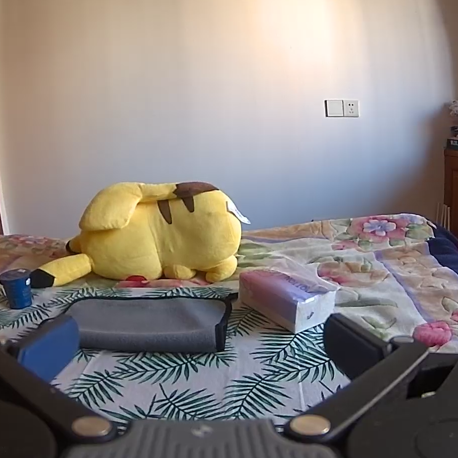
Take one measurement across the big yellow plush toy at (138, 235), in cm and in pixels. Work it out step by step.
True size ~ 21.0 cm
Opposite edges: (137, 183), (140, 275)
Apparent size = sqrt((140 - 137)**2 + (275 - 183)**2) = 92 px
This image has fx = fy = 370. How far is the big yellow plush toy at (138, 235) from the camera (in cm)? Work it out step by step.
Distance from the camera = focal length * true size / apparent size = 370 * 21.0 / 92 = 84.5 cm
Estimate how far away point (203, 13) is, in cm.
160.0
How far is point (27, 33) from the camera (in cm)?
169.1
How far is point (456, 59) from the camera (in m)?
1.462
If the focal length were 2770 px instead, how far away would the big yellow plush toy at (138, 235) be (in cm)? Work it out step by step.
Distance from the camera = focal length * true size / apparent size = 2770 * 21.0 / 92 = 632.3 cm
